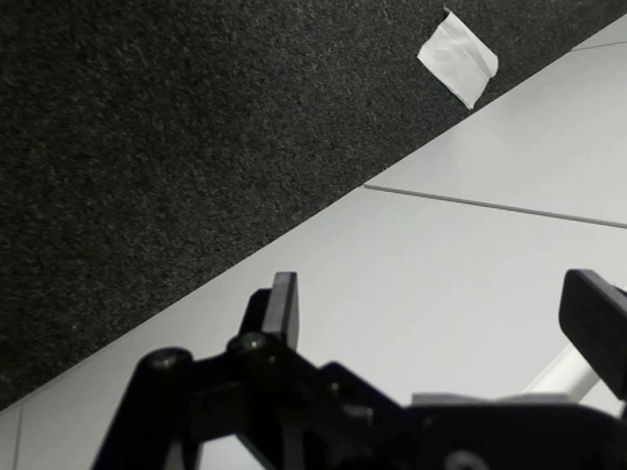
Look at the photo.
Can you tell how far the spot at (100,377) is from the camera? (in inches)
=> Roughly 28.2in
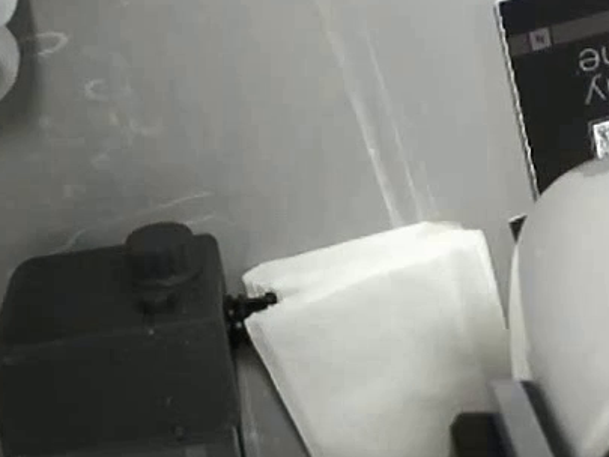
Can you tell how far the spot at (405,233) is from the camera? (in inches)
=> Roughly 16.1in
